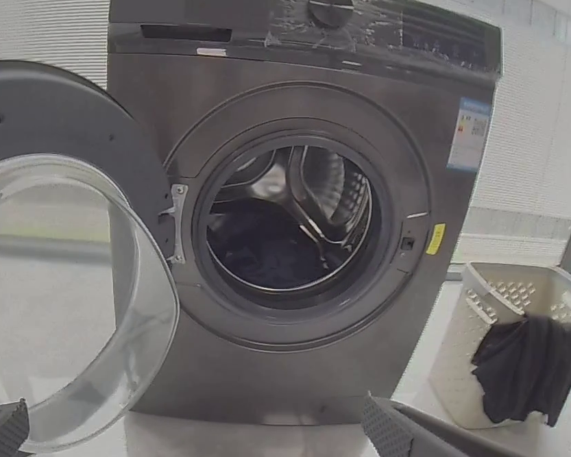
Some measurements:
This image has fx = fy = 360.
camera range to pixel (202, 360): 626mm.
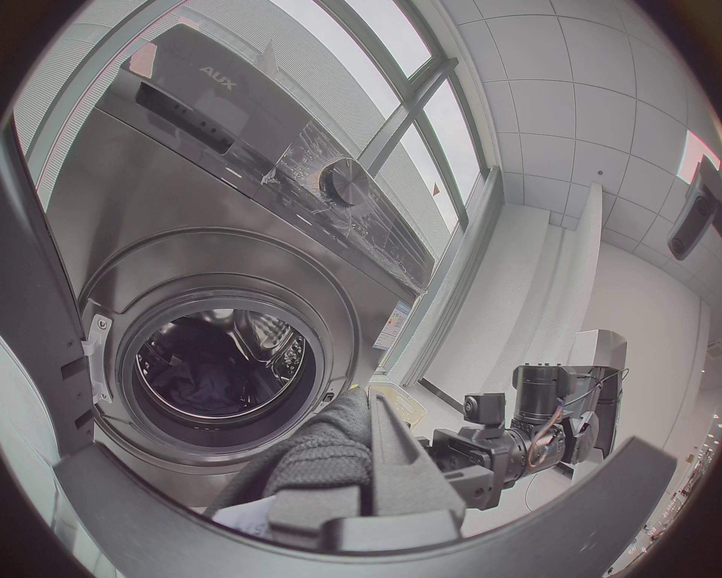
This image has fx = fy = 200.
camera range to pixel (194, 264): 161mm.
